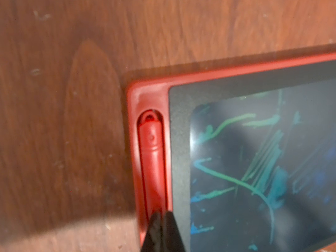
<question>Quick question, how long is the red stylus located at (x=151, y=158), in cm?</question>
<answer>~4.2 cm</answer>
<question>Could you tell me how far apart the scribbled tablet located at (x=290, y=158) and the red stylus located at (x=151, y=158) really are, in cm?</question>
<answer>~7.7 cm</answer>
